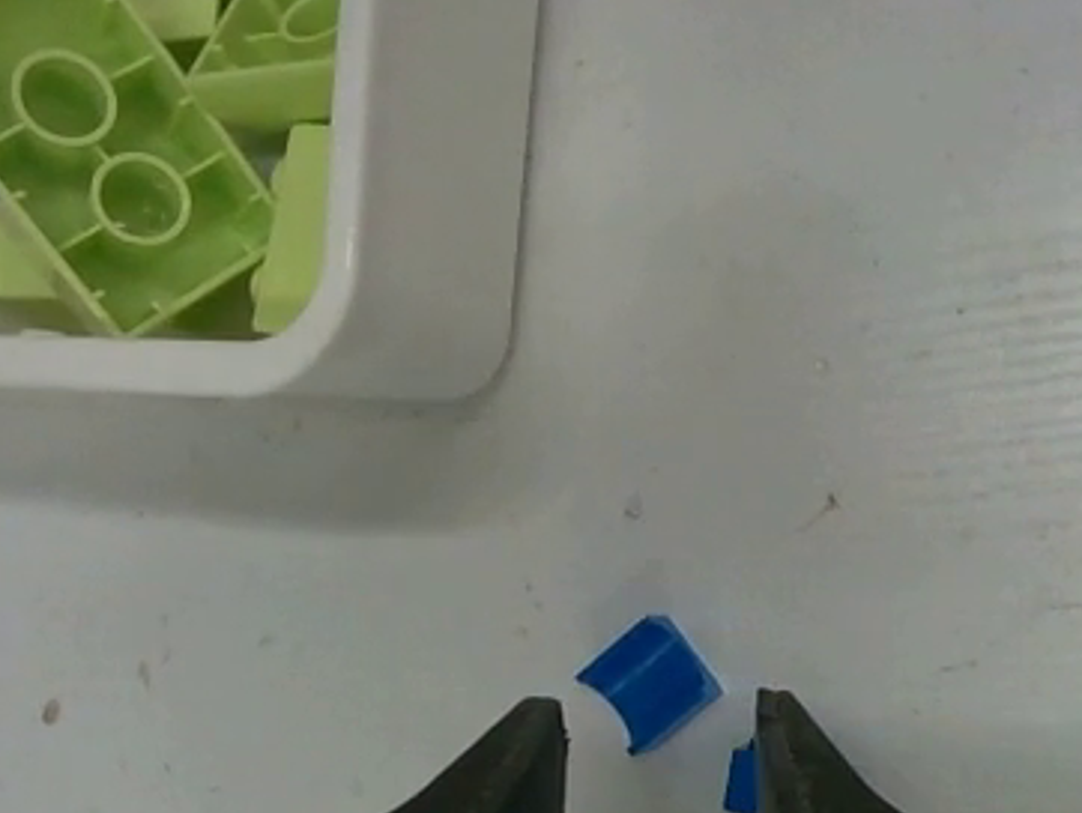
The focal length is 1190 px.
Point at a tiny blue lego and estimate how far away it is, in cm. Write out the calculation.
Location: (650, 671)
Edges: (617, 642), (680, 726)
Apparent size = √((680 − 617)² + (726 − 642)²) = 105 px
True size ≈ 1.6 cm
Distance = focal length × true size / apparent size = 1190 × 1.6 / 105 = 18.1 cm
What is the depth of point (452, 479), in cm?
20.4
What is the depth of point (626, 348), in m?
0.194
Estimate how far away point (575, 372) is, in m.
0.197
